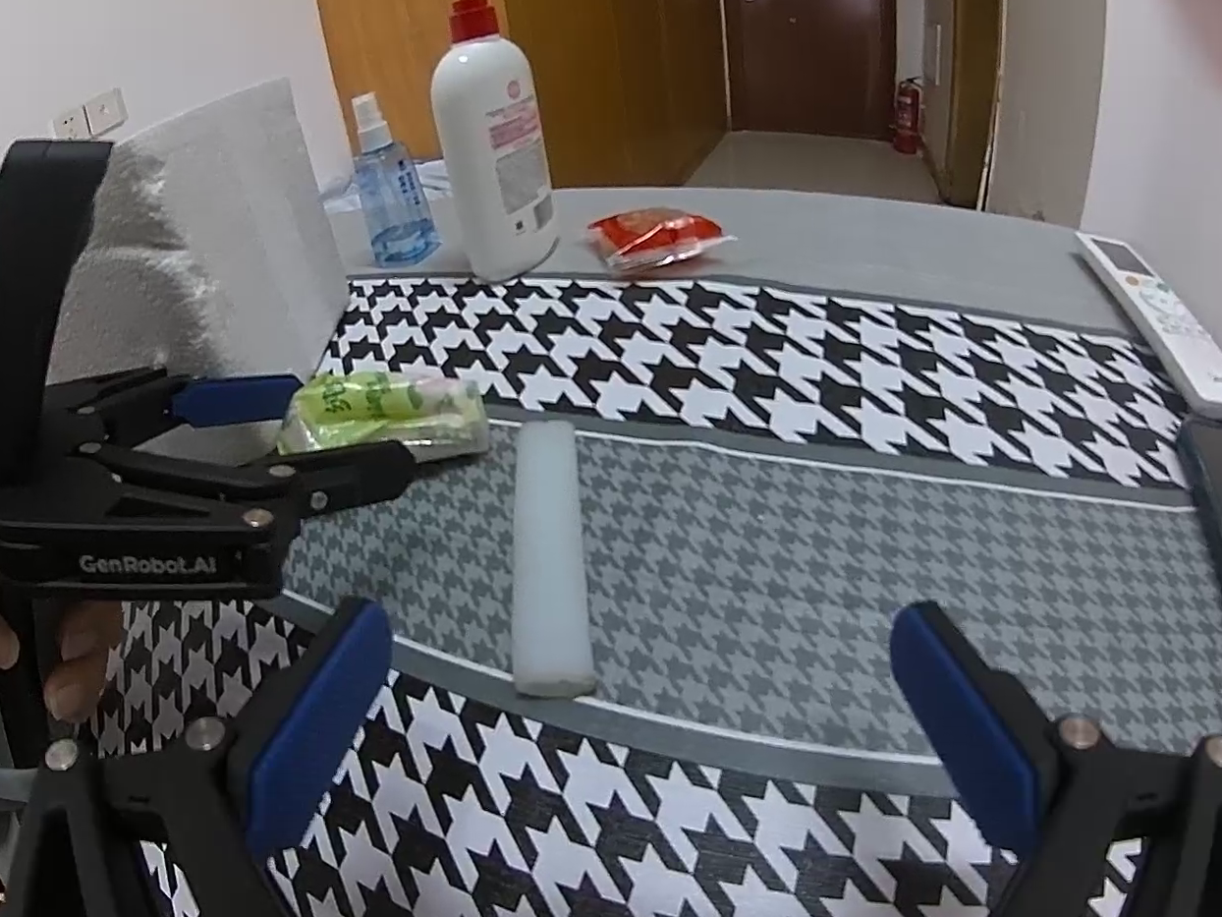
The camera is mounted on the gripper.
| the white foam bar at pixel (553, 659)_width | 2 cm. |
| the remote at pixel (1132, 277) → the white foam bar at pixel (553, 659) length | 37 cm. |
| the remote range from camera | 26 cm. |
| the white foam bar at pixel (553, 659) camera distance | 15 cm. |
